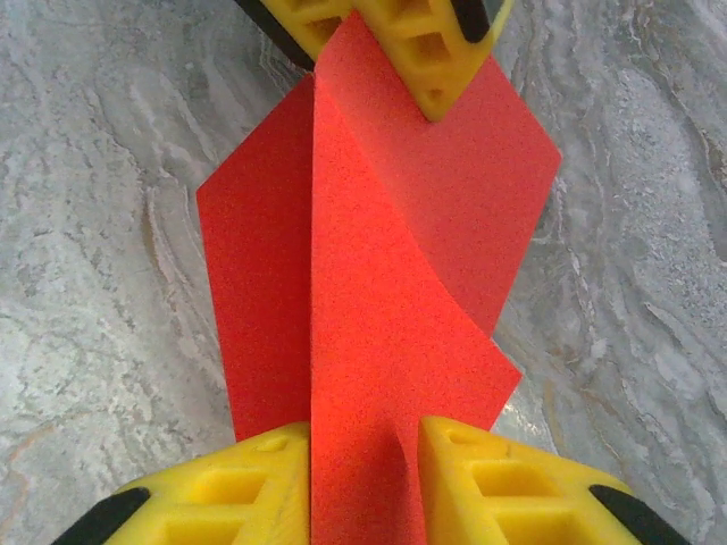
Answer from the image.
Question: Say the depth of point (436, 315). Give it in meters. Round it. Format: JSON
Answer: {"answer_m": 0.11}

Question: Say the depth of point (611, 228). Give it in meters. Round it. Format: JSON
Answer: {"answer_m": 0.18}

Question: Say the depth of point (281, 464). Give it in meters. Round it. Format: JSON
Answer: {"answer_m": 0.07}

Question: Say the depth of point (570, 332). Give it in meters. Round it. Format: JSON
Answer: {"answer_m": 0.16}

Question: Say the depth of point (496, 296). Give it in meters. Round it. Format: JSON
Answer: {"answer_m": 0.15}

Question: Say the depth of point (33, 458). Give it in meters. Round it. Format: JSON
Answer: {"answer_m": 0.10}

